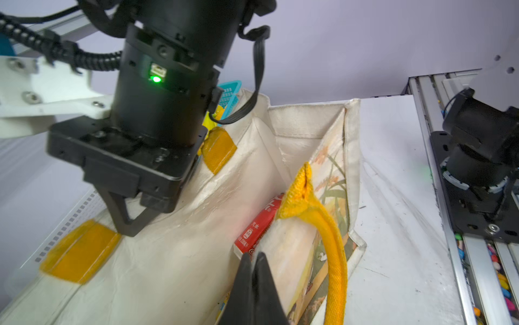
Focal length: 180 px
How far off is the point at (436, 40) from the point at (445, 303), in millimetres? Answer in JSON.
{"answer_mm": 521}
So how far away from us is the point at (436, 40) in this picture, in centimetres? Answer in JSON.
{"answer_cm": 44}
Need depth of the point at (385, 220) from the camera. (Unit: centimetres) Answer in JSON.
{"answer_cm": 30}
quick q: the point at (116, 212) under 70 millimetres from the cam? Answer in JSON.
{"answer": false}
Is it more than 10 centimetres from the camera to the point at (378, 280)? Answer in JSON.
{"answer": true}
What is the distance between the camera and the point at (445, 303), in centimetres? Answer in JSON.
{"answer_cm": 22}
